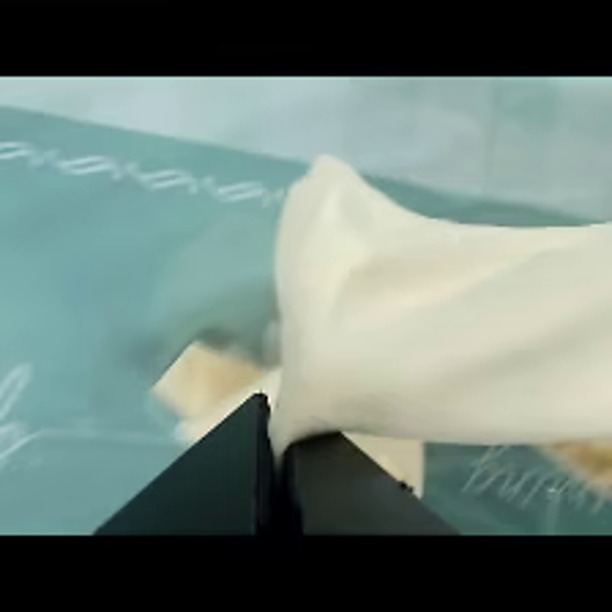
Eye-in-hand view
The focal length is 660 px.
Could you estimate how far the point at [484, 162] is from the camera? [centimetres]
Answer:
34 centimetres from the camera.
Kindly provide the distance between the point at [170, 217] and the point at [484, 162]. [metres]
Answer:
The distance is about 0.17 metres.
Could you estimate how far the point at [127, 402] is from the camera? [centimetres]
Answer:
It's about 29 centimetres away.
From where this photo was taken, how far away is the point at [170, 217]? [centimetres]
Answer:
30 centimetres from the camera.
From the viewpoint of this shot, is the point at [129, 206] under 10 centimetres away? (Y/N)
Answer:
N
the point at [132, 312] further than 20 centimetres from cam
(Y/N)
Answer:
Y
